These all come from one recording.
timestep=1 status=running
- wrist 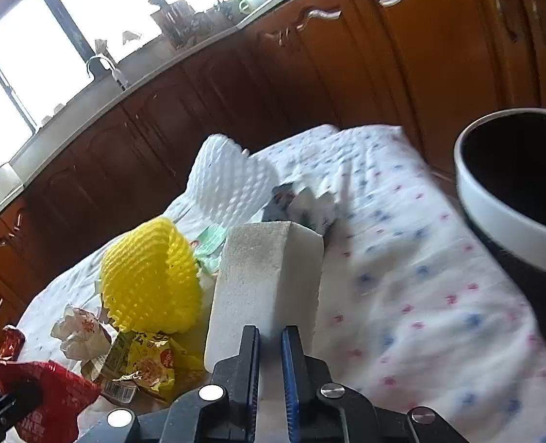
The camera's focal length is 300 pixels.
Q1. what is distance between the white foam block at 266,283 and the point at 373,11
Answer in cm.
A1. Roughly 76.4 centimetres

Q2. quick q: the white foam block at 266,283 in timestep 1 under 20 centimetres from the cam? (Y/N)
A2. Y

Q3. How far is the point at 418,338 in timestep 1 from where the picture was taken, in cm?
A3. Roughly 14.3 centimetres

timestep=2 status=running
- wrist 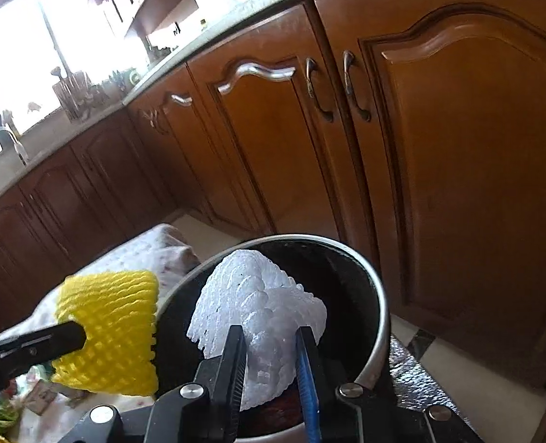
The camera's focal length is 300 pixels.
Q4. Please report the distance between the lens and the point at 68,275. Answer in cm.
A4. Roughly 136.7 centimetres

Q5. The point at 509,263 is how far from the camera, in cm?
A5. Roughly 34.4 centimetres

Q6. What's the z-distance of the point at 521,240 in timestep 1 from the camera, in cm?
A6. Roughly 13.2 centimetres

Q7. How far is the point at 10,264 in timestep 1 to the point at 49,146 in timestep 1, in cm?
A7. Roughly 117.4 centimetres

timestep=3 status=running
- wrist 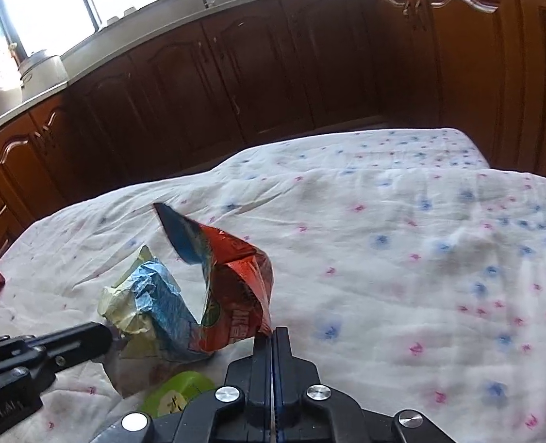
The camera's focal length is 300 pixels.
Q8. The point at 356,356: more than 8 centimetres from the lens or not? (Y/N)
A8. Y

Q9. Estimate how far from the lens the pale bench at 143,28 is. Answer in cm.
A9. Roughly 145.7 centimetres

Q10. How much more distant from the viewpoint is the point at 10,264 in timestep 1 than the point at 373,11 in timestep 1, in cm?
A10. Roughly 27.6 centimetres

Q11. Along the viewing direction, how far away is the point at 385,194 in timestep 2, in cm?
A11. Roughly 48.9 centimetres

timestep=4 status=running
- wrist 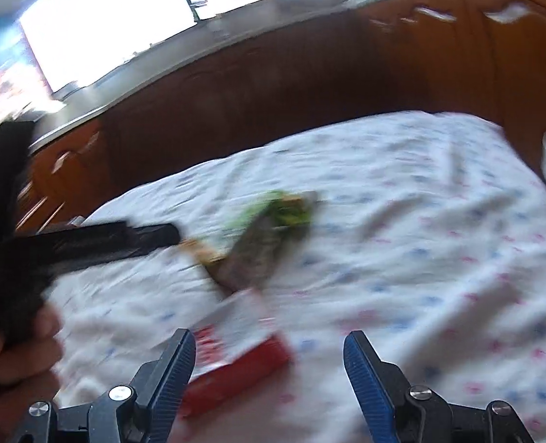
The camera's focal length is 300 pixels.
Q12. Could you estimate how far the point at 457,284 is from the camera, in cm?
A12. Roughly 16.4 centimetres

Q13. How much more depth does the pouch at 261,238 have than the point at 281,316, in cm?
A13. Roughly 5.7 centimetres

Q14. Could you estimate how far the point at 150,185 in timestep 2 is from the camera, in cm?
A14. Roughly 157.6 centimetres

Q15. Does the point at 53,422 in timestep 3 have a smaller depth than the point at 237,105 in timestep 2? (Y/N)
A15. Y

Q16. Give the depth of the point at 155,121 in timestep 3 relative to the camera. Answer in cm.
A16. Roughly 130.6 centimetres

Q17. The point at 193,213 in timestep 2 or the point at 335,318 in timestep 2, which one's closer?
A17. The point at 335,318 in timestep 2

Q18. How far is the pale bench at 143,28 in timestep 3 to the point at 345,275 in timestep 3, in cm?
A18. Roughly 197.9 centimetres

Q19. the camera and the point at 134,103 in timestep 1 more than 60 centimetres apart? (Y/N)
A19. Y

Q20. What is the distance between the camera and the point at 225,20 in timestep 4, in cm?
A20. Roughly 163.2 centimetres

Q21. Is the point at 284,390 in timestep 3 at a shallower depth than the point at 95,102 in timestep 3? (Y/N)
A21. Y

